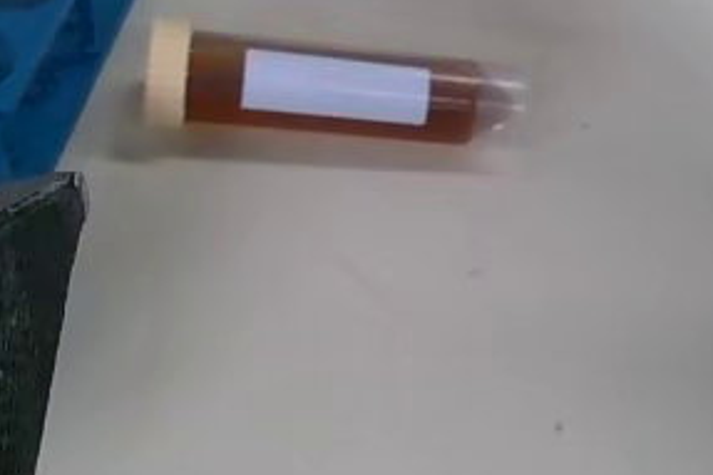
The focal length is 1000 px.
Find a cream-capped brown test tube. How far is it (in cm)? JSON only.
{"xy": [202, 75], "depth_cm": 29.1}
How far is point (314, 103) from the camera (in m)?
0.296
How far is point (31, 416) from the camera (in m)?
0.084
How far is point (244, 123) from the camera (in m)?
0.301
